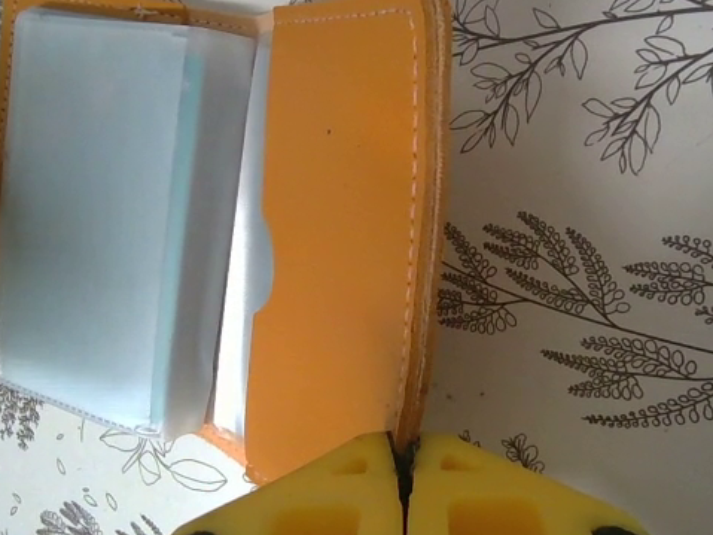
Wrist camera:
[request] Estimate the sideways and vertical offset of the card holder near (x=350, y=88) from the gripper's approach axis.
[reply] left 0.9 cm, up 5.3 cm
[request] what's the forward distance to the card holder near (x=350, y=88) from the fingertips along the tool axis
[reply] 3.3 cm
